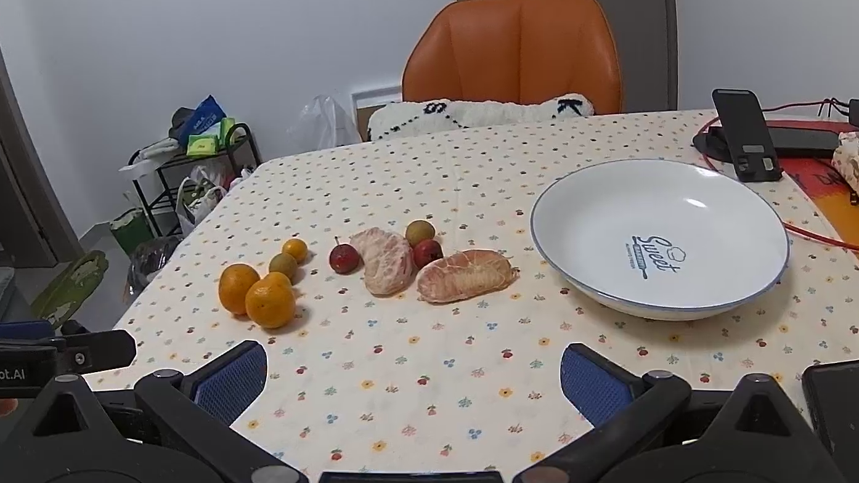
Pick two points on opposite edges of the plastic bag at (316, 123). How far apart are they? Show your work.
True size ≈ 24.0 cm
Edge pixels: (289, 128), (349, 117)
Size in pixels = sqrt((349 - 289)^2 + (128 - 117)^2) = 61 px
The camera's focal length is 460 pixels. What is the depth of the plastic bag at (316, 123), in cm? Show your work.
Distance from the camera = focal length * true size / size in pixels = 460 * 24.0 / 61 = 181.0 cm
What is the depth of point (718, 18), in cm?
115.1
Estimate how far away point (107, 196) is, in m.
2.301
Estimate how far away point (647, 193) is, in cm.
37.5
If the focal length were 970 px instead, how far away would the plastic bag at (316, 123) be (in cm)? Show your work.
Distance from the camera = focal length * true size / size in pixels = 970 * 24.0 / 61 = 381.6 cm
